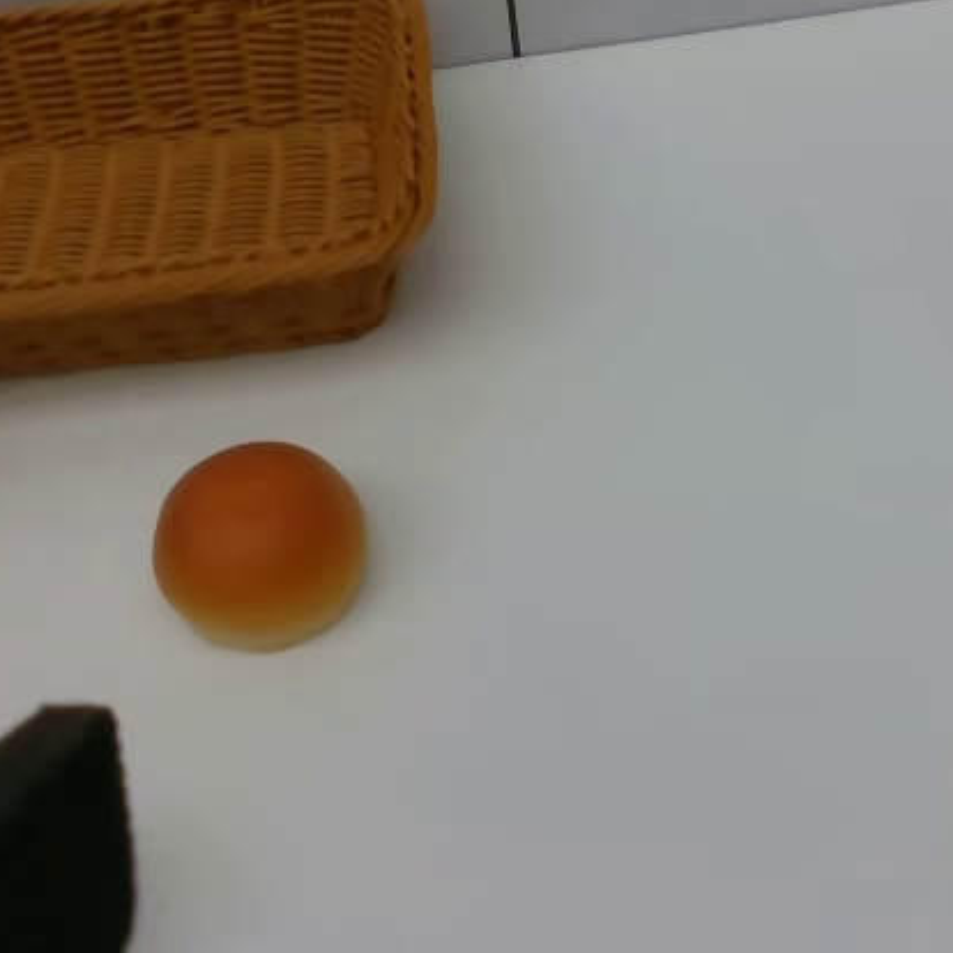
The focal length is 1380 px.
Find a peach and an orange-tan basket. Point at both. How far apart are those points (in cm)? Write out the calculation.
Peach: pixel (261, 544), depth ≈ 42.2 cm
Orange-tan basket: pixel (102, 321), depth ≈ 50.9 cm
Offset in the image plane ≈ 10.6 cm
Depth offset = 50.9 - 42.2 = 8.7 cm
Total distance = √(offset in the image plane² + depth offset²) = √(10.6² + 8.7²) = 13.7 cm
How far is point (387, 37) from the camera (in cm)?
58.6
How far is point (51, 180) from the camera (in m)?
0.61
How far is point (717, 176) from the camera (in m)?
0.59
